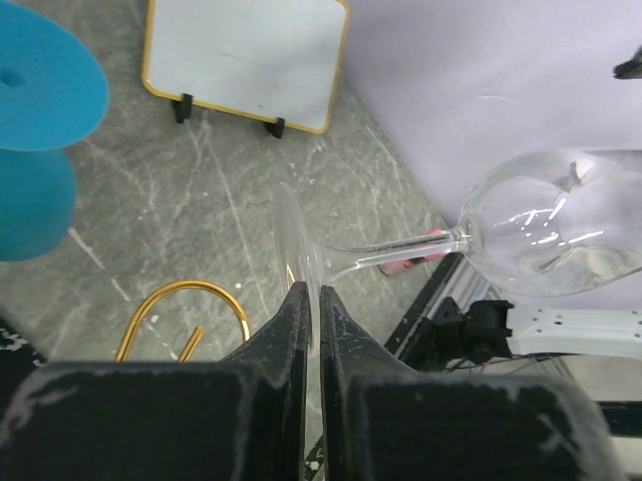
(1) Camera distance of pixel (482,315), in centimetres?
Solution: About 61.0 centimetres.
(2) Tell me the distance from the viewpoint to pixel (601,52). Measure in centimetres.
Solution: About 58.8 centimetres.
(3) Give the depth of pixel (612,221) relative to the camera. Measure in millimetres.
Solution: About 151 millimetres.
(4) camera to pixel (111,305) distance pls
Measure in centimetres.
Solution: About 41.7 centimetres.
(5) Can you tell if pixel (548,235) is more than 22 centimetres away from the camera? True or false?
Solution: False.
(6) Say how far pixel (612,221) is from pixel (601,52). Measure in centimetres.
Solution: About 60.5 centimetres.
